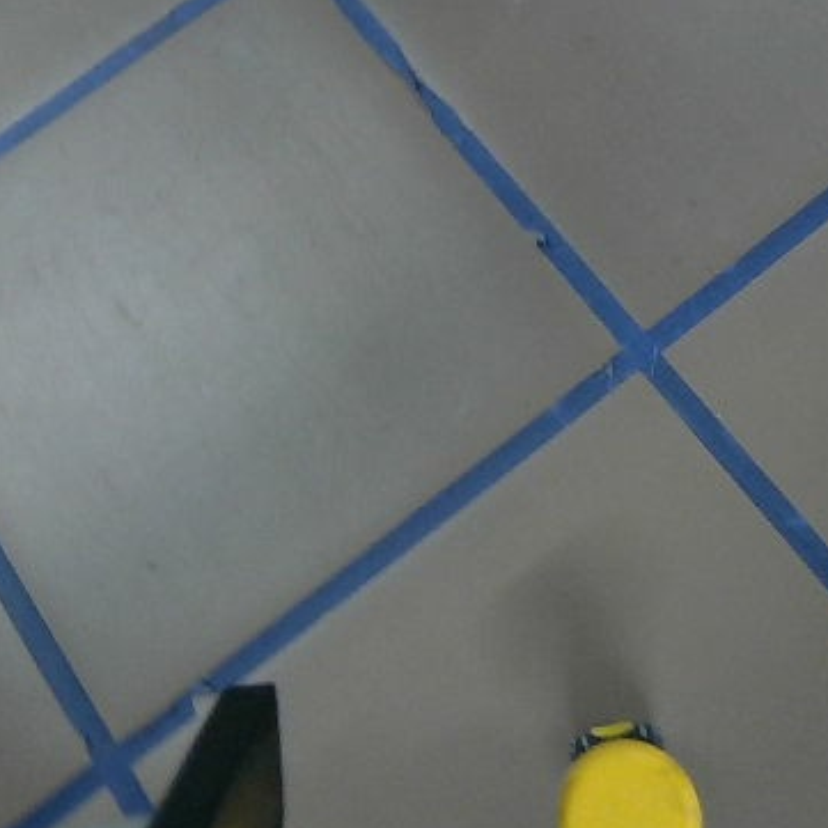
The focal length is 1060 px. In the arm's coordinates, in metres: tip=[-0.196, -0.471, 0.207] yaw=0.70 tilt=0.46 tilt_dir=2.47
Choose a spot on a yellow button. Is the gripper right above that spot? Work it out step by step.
Yellow button: pixel (629, 801)
Spot straight below the gripper: (601, 716)
Error right in the picture ≈ 0.008 m
Error up in the picture ≈ -0.022 m
Picture right, in the arm's axes = (cos(yaw), sin(yaw)) = (cos(0.70), sin(0.70)) = (0.765, 0.644)
Picture up, in the arm's axes = (-sin(yaw), cos(yaw)) = (-0.644, 0.765)
Move = error right · picture right + error up · picture up = 0.008 · (0.765, 0.644) + (-0.022) · (-0.644, 0.765) = (0.020, -0.012) m
Target = tip + move = (-0.196, -0.471) + (0.020, -0.012) = (-0.176, -0.483) m
Length of the move = √(0.020² + (-0.012)²) = 0.023 m
Lined up (within 0.02 m)? 0.023 ≥ 0.02, so no
